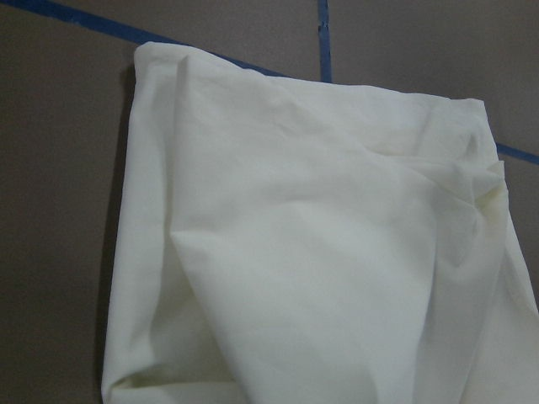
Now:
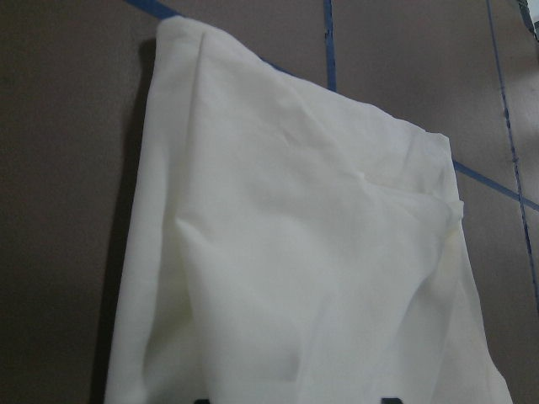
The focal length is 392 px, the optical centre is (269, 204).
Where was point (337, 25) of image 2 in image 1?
[333, 13]
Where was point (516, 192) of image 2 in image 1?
out of view
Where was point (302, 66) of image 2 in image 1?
[288, 60]
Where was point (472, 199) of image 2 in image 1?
[521, 183]
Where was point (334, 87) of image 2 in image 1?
[329, 77]
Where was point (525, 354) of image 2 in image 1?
out of view
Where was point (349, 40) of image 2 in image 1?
[348, 27]
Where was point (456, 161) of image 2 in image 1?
[497, 142]
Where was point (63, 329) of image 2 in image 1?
[24, 321]
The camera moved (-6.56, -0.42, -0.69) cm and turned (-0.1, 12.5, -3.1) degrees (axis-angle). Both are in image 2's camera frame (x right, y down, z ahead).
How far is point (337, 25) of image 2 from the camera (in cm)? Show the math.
Same point in image 1: (333, 13)
Lens distortion: small
Corrected for the turn = (333, 13) rotated by (0.1, -12.5, 3.1) degrees = (257, 16)
Parallax in x = 257 − 337 = -80 px
Pixels from centre = 257 − 269 = -12 px
Depth = (focal length × move right − pixels from centre × move ahead) ÷ parallax = (392 × (-6.56) − (-12) × (-0.69)) ÷ (-80) = (-2571.52 − 8.28) ÷ (-80) = -2579.8 ÷ (-80) = 32.2 cm
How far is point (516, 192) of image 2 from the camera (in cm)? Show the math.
Same point in image 1: out of view, so can't triangulate
Estimated depth ≈ 53.7 cm
